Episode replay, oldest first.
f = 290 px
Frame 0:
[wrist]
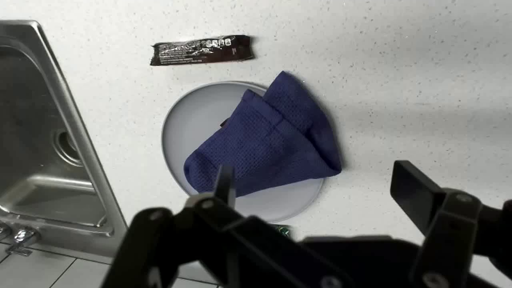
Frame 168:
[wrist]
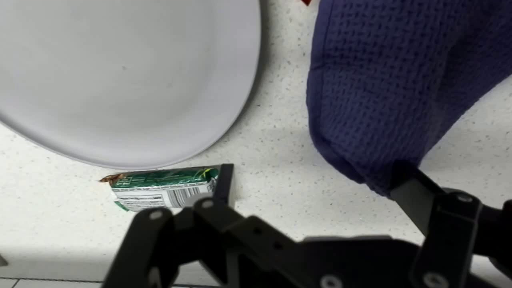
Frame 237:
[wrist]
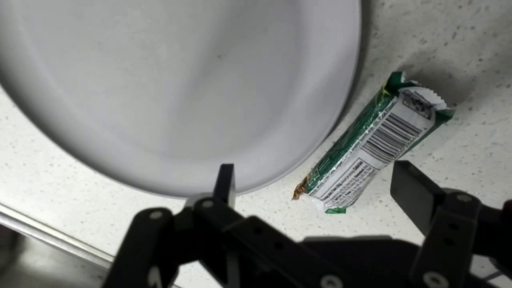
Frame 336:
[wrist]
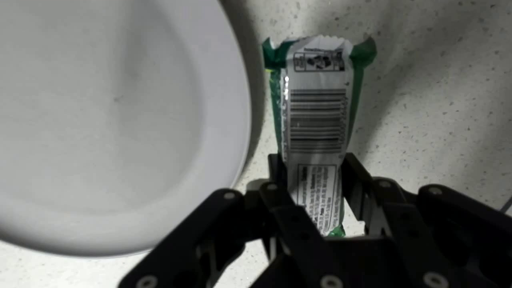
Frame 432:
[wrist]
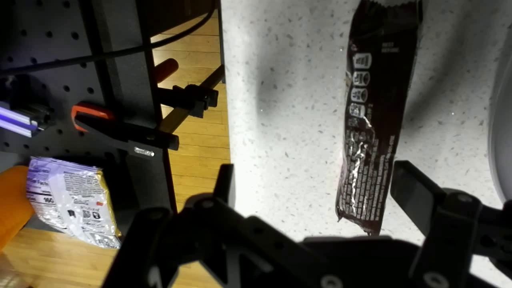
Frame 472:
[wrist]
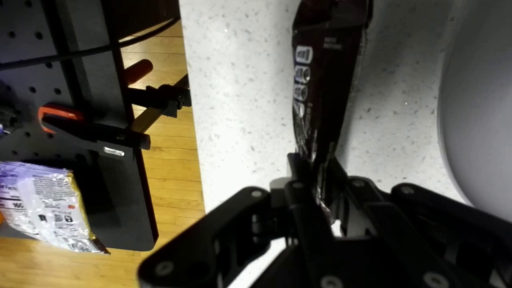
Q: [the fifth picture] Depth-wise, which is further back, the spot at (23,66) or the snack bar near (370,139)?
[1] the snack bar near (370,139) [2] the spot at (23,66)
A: 2
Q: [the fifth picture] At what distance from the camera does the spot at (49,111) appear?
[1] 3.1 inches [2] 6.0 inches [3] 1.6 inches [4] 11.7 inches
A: 4
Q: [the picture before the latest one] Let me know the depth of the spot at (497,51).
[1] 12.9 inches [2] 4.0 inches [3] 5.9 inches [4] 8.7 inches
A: 3
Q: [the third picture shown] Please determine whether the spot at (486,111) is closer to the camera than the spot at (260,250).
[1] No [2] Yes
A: 1
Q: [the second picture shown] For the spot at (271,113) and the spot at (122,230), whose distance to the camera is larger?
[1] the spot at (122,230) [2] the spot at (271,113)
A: 1
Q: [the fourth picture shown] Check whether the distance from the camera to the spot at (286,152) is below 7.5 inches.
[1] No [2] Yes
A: 2
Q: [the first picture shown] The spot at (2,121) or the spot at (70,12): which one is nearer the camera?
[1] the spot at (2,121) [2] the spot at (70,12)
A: 2
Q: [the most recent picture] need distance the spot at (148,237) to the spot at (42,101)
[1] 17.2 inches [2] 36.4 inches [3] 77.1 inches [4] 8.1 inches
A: 4
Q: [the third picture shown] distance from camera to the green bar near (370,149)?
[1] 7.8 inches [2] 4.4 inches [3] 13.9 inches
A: 1
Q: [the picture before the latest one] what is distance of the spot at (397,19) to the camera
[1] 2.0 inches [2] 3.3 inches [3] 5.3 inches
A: 3
